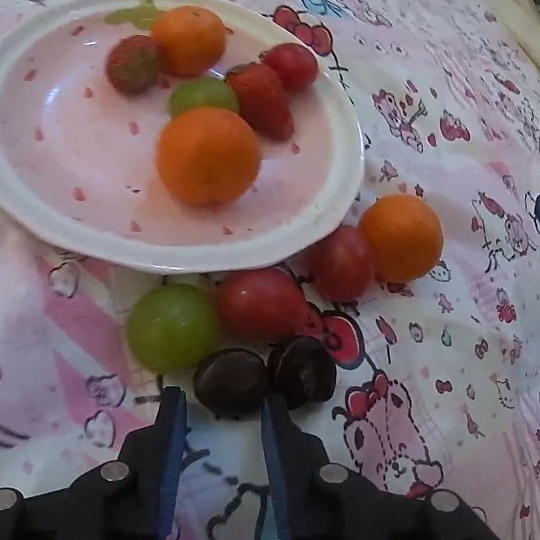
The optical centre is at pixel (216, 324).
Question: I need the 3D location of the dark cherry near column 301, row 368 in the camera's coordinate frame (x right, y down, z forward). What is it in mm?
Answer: (27, 21, 125)

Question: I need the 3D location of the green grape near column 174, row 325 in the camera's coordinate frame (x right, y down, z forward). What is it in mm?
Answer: (-16, 6, 122)

